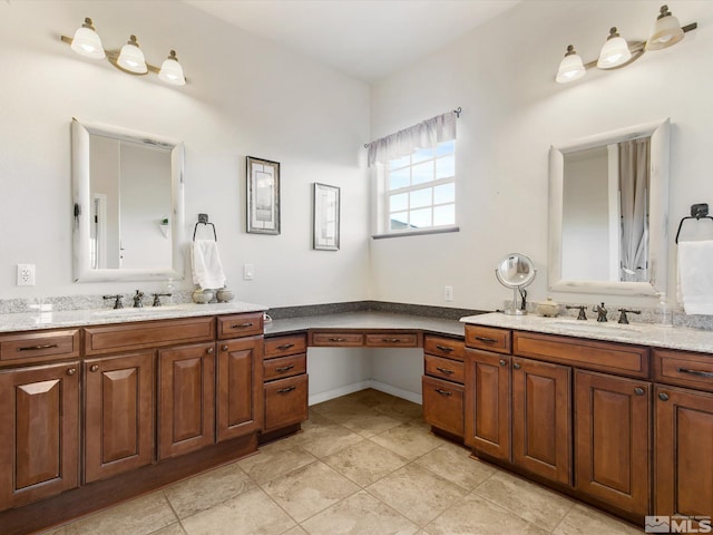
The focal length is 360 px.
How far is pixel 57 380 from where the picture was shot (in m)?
1.75

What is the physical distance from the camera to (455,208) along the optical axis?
3127 mm

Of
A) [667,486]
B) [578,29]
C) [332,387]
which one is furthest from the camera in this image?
[332,387]

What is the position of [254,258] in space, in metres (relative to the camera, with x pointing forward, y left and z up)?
(3.00, 0.84, 0.08)

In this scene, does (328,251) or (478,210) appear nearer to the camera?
(478,210)

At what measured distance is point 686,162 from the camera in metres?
2.02

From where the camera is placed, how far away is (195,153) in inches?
107

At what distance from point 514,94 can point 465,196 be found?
2.69 ft

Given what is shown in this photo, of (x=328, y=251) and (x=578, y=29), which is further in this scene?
(x=328, y=251)

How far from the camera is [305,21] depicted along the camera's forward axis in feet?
9.31

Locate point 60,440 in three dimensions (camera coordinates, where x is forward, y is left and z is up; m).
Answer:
(1.75, 1.43, -0.84)

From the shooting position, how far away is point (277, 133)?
315 centimetres

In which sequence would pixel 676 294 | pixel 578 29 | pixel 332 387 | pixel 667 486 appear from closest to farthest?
pixel 667 486 < pixel 676 294 < pixel 578 29 < pixel 332 387

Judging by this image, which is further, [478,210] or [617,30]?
[478,210]

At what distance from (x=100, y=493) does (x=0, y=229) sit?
155cm

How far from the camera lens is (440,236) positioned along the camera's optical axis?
3203 mm

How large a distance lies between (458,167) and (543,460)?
7.24ft

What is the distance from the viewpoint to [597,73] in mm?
2316

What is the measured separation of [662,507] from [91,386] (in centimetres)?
276

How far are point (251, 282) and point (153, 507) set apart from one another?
1.58 meters

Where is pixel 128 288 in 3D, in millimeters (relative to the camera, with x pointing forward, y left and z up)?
(2430, 1524, -138)

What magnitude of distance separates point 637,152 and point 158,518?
3323 mm

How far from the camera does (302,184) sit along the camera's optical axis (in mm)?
3312
